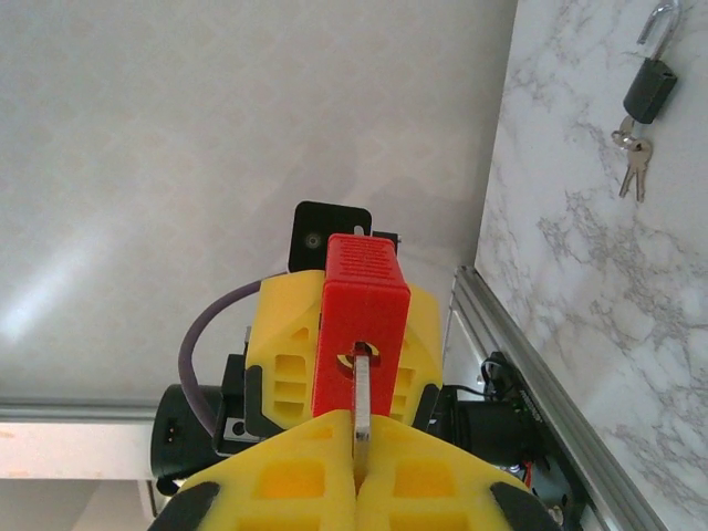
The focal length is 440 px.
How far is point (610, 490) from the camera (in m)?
0.306
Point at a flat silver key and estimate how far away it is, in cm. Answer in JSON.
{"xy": [360, 415], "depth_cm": 7.8}
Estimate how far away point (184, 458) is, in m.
0.242
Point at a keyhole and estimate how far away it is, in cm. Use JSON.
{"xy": [360, 354], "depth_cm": 10.9}
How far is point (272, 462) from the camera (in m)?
0.071
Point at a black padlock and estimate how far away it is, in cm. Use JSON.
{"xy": [648, 83], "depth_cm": 26.0}
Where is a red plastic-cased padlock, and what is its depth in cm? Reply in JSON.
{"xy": [362, 299], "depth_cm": 10.5}
